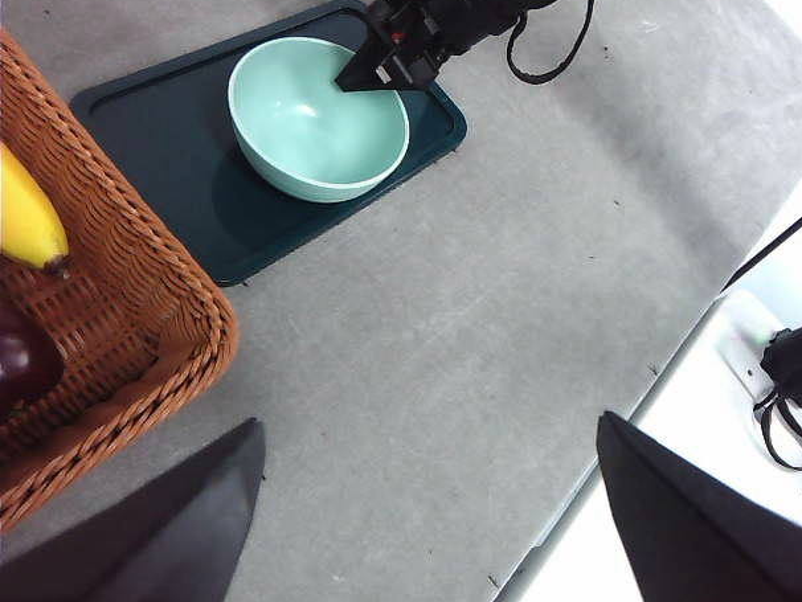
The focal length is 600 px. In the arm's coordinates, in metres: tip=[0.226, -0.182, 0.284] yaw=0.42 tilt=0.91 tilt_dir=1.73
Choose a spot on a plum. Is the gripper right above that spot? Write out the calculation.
Plum: pixel (20, 360)
Spot straight below the gripper: (286, 555)
Offset right in the picture ≈ -0.140 m
Offset up in the picture ≈ 0.074 m
Picture right, in the arm's axes = (cos(yaw), sin(yaw)) = (cos(0.42), sin(0.42)) = (0.913, 0.408)
Picture up, in the arm's axes = (-sin(yaw), cos(yaw)) = (-0.408, 0.913)
Move = offset right * picture right + offset up * picture up = -0.140 * (0.913, 0.408) + 0.074 * (-0.408, 0.913) = (-0.158, 0.010) m
New position = tip + move = (0.226, -0.182) + (-0.158, 0.010) = (0.068, -0.172) m
Distance to move = sqrt((-0.158)^2 + 0.010^2) = 0.158 m
Lined up (within 0.02 m)? 0.158 >= 0.02, so no
